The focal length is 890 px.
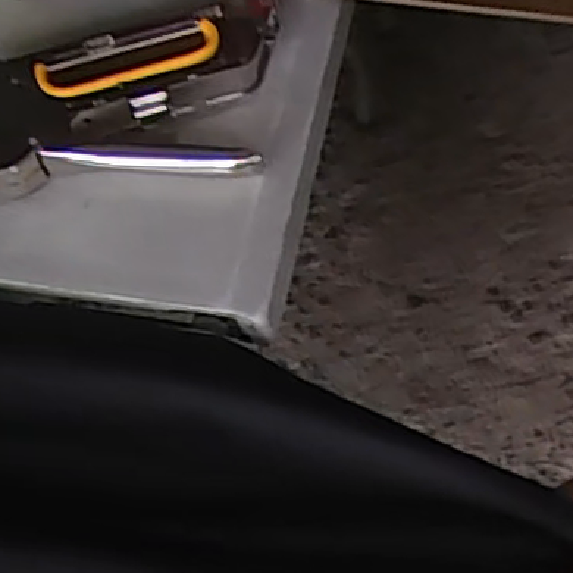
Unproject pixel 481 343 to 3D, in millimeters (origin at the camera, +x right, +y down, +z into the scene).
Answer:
(264, 76, 1194)

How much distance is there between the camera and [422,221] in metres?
1.304

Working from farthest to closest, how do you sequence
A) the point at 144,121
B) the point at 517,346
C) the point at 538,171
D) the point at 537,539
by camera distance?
1. the point at 538,171
2. the point at 517,346
3. the point at 144,121
4. the point at 537,539

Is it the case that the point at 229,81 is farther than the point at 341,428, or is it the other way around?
the point at 229,81

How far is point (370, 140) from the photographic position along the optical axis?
142.4cm

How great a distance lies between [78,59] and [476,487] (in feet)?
0.994

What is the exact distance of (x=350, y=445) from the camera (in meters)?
0.370

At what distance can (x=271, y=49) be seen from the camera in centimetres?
51.2

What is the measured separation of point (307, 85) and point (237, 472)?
22.2 cm

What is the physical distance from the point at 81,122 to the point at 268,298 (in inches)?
5.42

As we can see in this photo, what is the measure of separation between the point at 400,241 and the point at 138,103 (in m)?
0.855

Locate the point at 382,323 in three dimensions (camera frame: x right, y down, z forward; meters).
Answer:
(0.132, 0.052, 1.220)

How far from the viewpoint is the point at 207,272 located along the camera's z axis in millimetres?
429

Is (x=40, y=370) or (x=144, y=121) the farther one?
(x=144, y=121)

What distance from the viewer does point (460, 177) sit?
1340mm

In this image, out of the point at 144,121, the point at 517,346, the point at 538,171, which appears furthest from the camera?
the point at 538,171

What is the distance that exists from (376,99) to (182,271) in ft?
3.256

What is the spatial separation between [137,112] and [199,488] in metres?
0.201

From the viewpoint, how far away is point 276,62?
1.614ft

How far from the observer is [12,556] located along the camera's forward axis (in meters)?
0.347

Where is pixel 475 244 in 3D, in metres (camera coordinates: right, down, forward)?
(0.273, -0.061, 1.279)

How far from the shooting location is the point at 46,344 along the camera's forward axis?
41.5 cm

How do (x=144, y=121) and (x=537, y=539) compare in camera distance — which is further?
(x=144, y=121)
